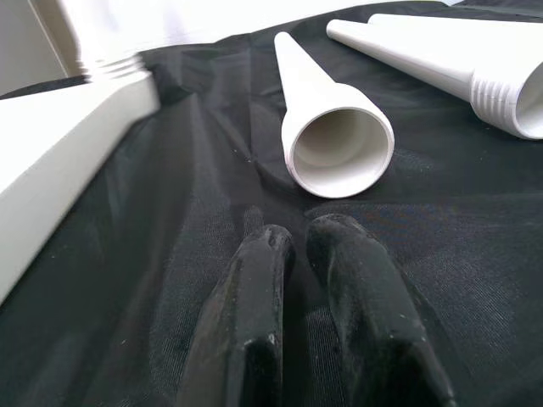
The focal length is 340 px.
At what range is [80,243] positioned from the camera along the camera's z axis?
170 millimetres

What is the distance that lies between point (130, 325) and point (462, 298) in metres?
0.108

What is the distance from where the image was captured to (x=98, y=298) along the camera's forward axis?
0.436ft

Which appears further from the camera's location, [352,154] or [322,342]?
[352,154]

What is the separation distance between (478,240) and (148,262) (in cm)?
12.7

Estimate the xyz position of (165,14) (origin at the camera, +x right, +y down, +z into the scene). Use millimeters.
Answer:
(-171, -295, 550)

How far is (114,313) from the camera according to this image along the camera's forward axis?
0.125 m

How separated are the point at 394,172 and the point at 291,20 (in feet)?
1.581

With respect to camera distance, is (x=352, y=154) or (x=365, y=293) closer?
(x=365, y=293)

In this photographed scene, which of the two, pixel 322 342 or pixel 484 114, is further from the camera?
pixel 484 114

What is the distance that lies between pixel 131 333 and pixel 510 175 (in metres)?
0.163

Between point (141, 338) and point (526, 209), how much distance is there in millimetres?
145

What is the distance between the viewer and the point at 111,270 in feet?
0.480

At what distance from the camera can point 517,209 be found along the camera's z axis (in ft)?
0.422

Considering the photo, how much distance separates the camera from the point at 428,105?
0.720 feet

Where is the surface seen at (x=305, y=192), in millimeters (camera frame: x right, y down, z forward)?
(16, -3, 160)

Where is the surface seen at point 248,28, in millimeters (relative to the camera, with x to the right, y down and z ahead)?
(-38, -280, 563)

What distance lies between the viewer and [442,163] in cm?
16.5

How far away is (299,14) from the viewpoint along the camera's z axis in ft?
1.815

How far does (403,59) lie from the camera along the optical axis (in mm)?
250

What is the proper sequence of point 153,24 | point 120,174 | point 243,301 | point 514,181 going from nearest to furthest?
point 243,301 → point 514,181 → point 120,174 → point 153,24

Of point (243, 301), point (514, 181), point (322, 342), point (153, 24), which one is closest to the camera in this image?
point (243, 301)

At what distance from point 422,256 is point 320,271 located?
1.82 inches
